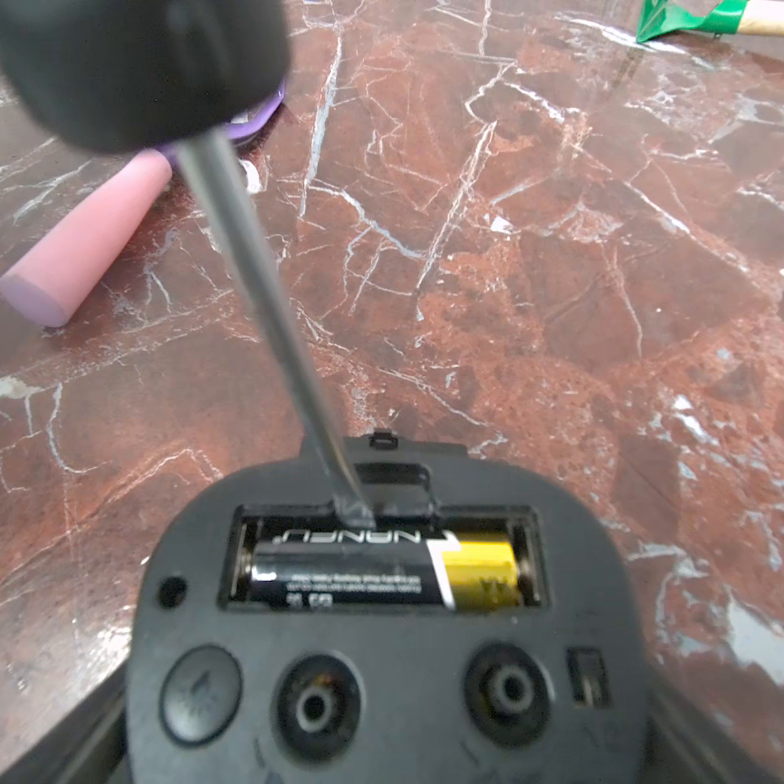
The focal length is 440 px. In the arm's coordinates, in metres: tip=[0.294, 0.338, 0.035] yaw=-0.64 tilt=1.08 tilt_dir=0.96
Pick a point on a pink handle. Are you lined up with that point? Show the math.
Pink handle: at (49, 281)
Where the gripper would land if lowered straight down: (388, 662)
Error right in the picture ≈ -0.135 m
Error up in the picture ≈ 0.121 m
Picture right, in the arm's axes = (cos(yaw), sin(yaw)) = (cos(-0.64), sin(-0.64)) = (0.802, -0.597)
Picture up, in the arm's axes = (-sin(yaw), cos(yaw)) = (0.597, 0.802)
Move = error right × picture right + error up × picture up = -0.135 × (0.802, -0.597) + 0.121 × (0.597, 0.802) = (-0.036, 0.178) m
Goal = tip + move = (0.294, 0.338) + (-0.036, 0.178) = (0.258, 0.516) m
Length of the move = √((-0.036)² + 0.178²) = 0.182 m
Lined up (within 0.02 m)? 0.182 ≥ 0.02, so no
